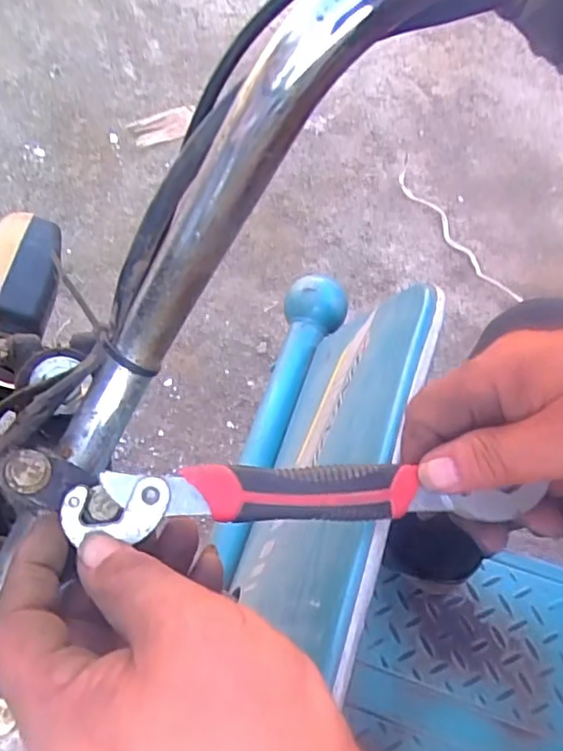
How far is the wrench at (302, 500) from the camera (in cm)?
24.5
